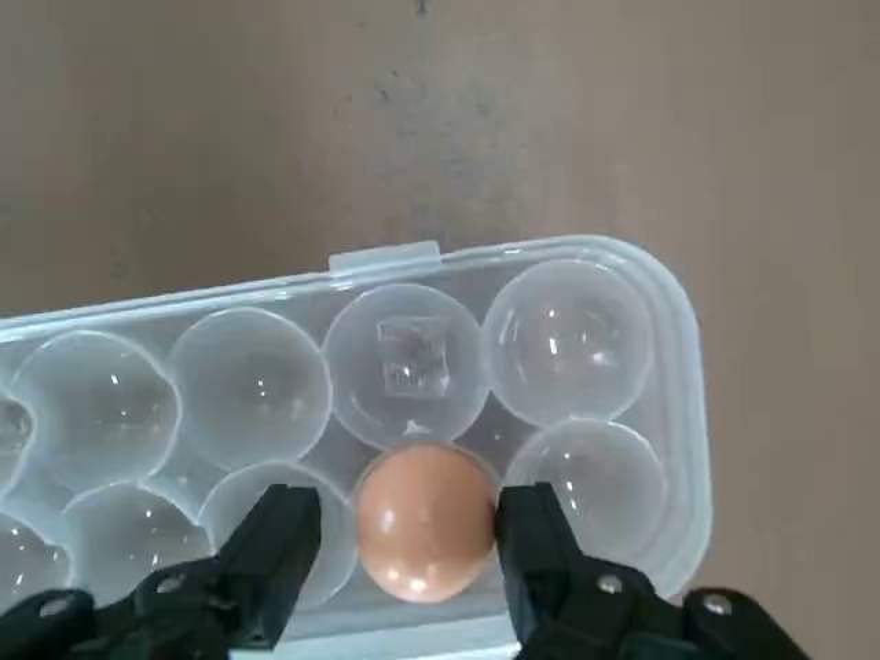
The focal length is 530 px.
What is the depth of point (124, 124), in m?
0.18
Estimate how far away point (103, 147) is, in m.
0.18
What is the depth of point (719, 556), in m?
0.19
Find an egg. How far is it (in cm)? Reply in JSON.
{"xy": [426, 502], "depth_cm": 14.2}
